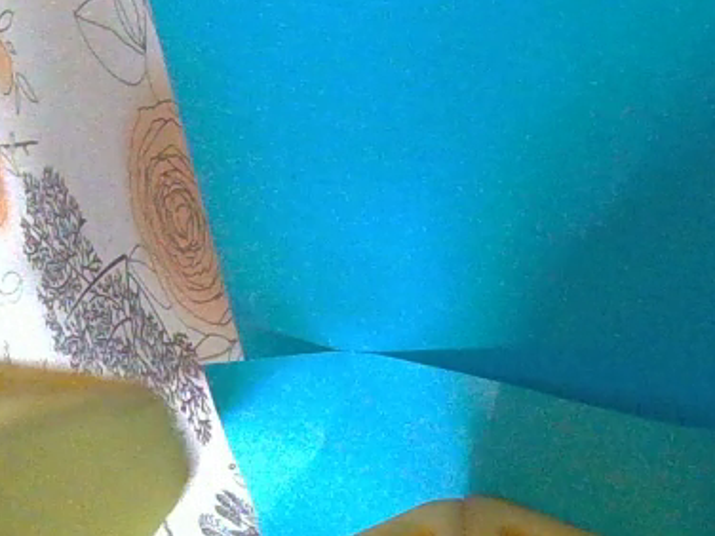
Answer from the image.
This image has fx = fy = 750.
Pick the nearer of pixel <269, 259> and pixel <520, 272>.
Pixel <520, 272>

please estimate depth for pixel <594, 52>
About 6.3 cm

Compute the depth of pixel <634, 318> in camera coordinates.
About 6.7 cm

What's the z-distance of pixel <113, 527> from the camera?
About 9.7 cm

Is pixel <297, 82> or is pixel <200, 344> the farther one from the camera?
Pixel <200, 344>

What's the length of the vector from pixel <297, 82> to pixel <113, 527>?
About 6.0 cm

